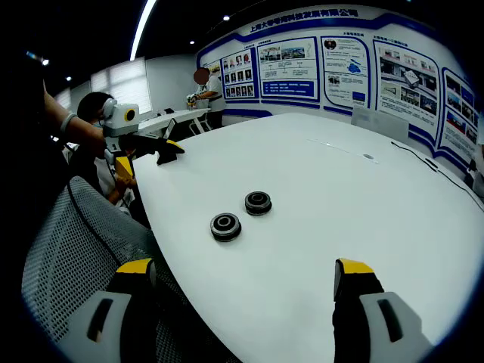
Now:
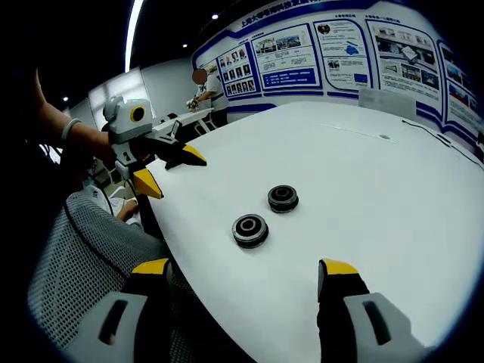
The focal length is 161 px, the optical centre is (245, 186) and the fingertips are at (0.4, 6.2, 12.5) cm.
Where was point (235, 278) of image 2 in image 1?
[209, 266]
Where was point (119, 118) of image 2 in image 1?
[114, 116]
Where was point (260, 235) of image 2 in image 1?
[233, 230]
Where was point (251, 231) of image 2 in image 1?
[226, 227]
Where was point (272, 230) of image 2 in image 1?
[245, 228]
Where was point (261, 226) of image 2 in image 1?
[235, 223]
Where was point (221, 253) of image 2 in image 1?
[199, 244]
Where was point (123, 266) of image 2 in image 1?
[116, 248]
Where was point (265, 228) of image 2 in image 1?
[238, 226]
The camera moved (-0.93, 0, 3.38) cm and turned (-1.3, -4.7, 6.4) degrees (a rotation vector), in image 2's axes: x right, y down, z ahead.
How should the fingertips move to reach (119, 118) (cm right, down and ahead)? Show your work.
Same point in image 1: (114, 116)
Lens distortion: too large to triangulate
Estimated depth ≈ 16.6 cm
Right of the camera ≈ -18.6 cm
Down from the camera ≈ -10.1 cm
Offset = (right, down, depth) - fingertips = (-18.6, -10.1, 16.6) - (0.4, 6.2, 12.5) = (-19.0, -16.3, 4.1) cm
Between the fingers? no
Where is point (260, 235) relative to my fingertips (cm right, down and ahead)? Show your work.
Same point in image 1: (233, 230)
Lens distortion: small
Without the rotation = (233, 230) rotated by (1.3, 4.7, -6.4) degrees = (251, 226)
Parallax in x = 251 - 260 = -9 px, too small to triangulate
Estimated depth ≈ 17.6 cm
Right of the camera ≈ 1.8 cm
Down from the camera ≈ 5.5 cm
Offset = (right, down, depth) - fingertips = (1.8, 5.5, 17.6) - (0.4, 6.2, 12.5) = (1.4, -0.7, 5.1) cm
Between the fingers? no
